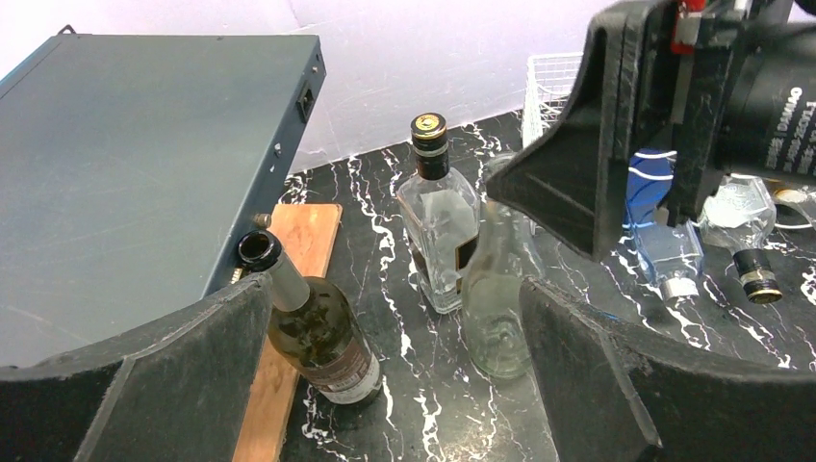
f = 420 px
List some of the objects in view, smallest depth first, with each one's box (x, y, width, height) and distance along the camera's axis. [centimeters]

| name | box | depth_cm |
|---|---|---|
| gray metal box | [0, 35, 325, 332] | 29.9 |
| dark green wine bottle | [238, 230, 144, 174] | 33.1 |
| clear glass bottle | [396, 113, 84, 201] | 38.0 |
| wooden board | [233, 204, 109, 258] | 62.7 |

